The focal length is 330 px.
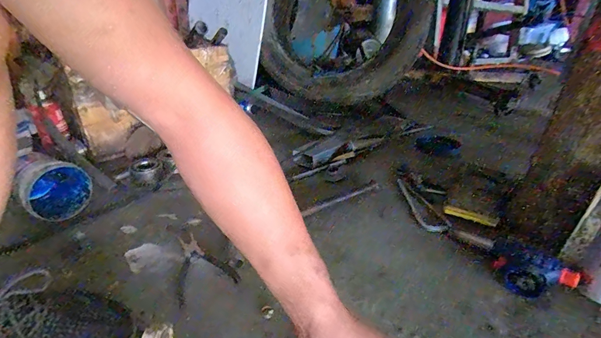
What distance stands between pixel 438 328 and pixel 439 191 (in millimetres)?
332

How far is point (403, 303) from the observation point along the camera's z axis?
1.626 feet

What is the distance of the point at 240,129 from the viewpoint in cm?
30.5

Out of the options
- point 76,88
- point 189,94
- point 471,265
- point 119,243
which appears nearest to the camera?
point 189,94

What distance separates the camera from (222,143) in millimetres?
302

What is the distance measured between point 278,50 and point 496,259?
96.6 cm

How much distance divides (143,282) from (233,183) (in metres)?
0.339

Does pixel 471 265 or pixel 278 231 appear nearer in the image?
pixel 278 231

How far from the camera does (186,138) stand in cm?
30.3

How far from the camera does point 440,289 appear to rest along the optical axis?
1.689ft

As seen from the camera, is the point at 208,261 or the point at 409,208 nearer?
the point at 208,261

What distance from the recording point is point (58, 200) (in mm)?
706

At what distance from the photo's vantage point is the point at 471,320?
463 mm

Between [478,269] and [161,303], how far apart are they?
49.4 centimetres

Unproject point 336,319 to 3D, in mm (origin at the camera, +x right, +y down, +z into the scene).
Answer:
(31, 132, 291)

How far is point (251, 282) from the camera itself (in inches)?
20.80

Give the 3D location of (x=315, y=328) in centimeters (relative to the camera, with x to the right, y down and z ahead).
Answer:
(1.4, 14.0, 29.2)

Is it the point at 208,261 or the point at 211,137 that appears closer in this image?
the point at 211,137

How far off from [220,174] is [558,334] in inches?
19.11

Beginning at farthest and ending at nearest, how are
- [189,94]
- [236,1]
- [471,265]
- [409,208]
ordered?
1. [236,1]
2. [409,208]
3. [471,265]
4. [189,94]

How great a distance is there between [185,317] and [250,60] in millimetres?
978

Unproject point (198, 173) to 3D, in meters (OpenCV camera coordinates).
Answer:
(-0.097, 0.004, 0.316)

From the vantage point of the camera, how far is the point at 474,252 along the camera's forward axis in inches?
21.87
